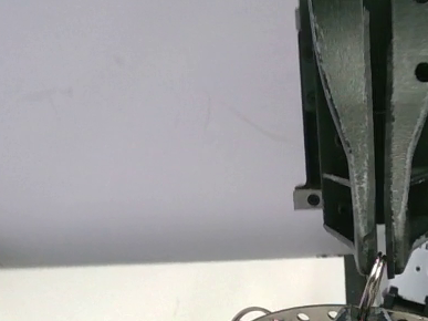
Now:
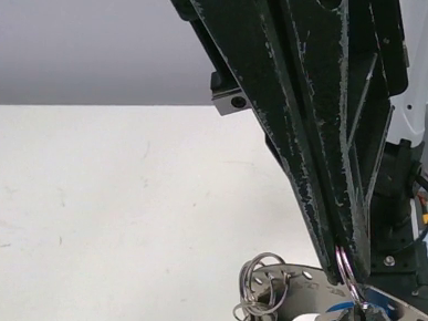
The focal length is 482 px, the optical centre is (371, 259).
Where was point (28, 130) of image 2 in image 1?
[64, 291]
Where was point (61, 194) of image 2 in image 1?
out of view
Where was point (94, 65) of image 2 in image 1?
[129, 229]
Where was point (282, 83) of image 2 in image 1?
moved
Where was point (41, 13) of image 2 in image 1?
[87, 189]
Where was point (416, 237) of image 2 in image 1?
out of view
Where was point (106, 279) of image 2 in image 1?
out of view
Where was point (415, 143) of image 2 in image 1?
out of view
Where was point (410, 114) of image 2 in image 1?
out of view
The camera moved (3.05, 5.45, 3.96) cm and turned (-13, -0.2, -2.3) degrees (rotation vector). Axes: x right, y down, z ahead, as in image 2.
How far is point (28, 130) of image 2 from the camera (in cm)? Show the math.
Same point in image 1: (64, 291)
Lens distortion: too large to triangulate
Depth: about 73.7 cm
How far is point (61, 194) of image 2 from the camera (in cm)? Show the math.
Same point in image 1: out of view, so can't triangulate
Depth: about 66.5 cm
